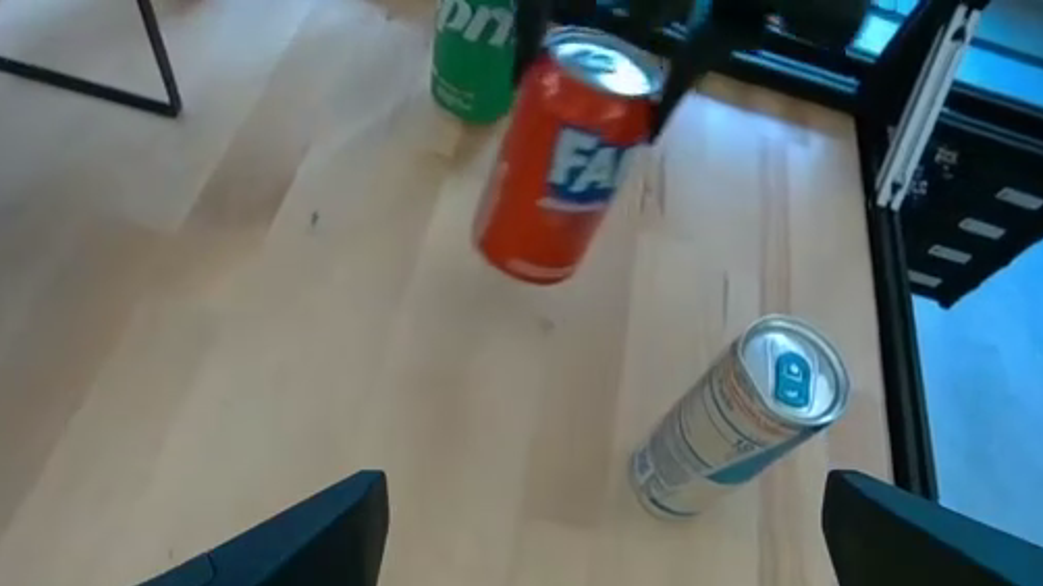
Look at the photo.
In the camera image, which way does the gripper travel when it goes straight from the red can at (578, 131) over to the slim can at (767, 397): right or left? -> right
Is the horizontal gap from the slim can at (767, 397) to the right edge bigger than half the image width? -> no
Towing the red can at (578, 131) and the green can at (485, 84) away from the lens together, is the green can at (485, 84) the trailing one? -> no
